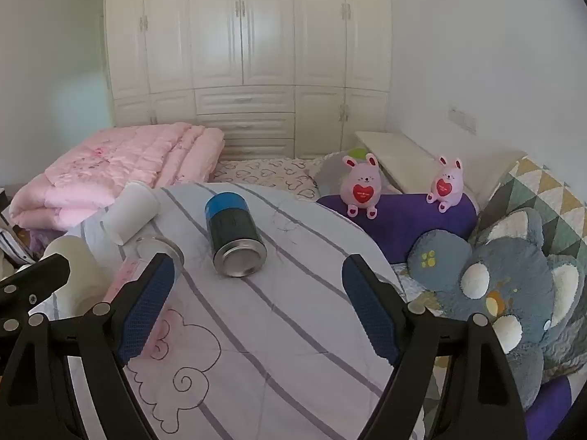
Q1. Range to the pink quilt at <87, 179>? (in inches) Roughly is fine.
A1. roughly 35 in

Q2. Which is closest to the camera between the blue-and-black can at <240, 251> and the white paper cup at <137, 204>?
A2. the blue-and-black can

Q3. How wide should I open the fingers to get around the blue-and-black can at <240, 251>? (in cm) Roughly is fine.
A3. roughly 6 cm

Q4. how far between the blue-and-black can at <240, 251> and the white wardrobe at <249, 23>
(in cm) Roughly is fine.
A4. roughly 187 cm

